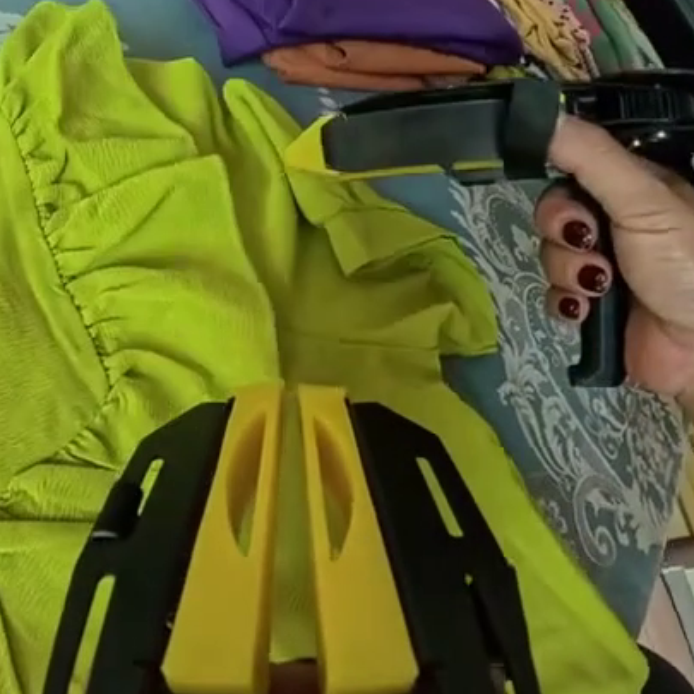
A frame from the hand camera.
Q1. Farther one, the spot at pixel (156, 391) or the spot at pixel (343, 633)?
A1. The spot at pixel (156, 391)

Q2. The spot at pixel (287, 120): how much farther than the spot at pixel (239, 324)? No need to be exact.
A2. 3 in

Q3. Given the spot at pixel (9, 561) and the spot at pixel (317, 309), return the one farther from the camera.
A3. The spot at pixel (317, 309)

